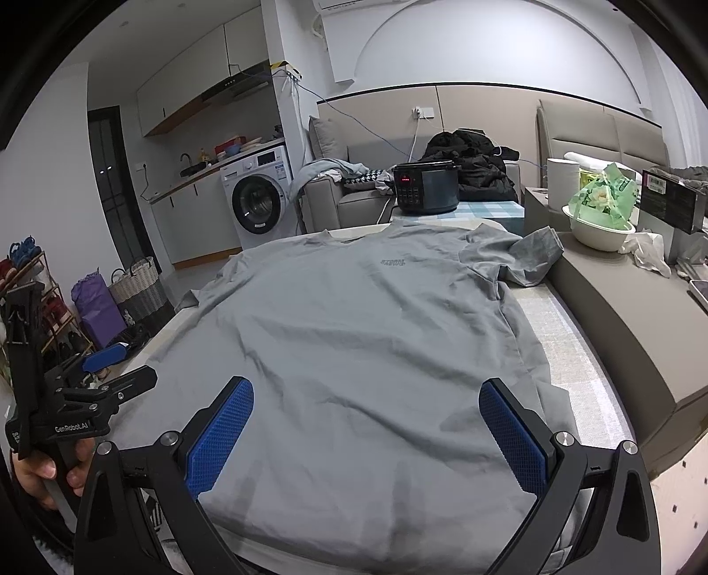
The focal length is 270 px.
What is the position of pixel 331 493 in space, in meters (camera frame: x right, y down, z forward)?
(-0.025, 0.140, 0.165)

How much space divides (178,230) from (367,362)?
303.0 centimetres

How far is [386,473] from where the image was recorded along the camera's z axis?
0.175 m

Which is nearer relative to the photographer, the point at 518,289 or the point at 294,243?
the point at 518,289

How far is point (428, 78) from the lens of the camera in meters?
1.914

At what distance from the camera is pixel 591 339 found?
0.782 ft

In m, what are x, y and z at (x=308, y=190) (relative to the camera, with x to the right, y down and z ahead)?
(-0.413, -0.826, 1.813)

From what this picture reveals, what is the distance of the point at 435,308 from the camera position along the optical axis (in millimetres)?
336

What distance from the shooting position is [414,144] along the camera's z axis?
7.533ft

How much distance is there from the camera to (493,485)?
14.7 cm

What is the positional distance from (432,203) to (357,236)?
1.841 feet

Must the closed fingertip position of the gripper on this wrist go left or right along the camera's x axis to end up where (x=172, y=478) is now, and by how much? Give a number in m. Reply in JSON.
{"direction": "left", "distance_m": 0.051}

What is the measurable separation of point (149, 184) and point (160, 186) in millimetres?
158

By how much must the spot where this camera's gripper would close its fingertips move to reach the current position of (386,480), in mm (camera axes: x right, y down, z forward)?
(14, 92, 41)

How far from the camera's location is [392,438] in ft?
0.655

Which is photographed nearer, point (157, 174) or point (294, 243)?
point (294, 243)

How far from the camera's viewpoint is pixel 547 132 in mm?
1786

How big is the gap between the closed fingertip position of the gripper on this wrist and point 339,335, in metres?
0.193

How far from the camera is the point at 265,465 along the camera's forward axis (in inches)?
7.42

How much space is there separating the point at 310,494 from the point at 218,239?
2722 mm

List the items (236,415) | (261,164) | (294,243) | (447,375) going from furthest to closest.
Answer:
(261,164)
(294,243)
(447,375)
(236,415)

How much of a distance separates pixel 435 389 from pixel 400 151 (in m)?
2.648

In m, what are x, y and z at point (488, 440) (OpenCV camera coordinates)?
(0.096, 0.105, 0.178)

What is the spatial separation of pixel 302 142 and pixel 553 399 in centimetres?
240.4

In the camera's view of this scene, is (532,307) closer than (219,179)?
Yes

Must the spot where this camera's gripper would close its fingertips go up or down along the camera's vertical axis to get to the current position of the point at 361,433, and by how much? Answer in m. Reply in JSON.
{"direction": "down", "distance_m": 0.070}

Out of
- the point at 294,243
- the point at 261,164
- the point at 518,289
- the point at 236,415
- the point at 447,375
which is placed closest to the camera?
the point at 236,415
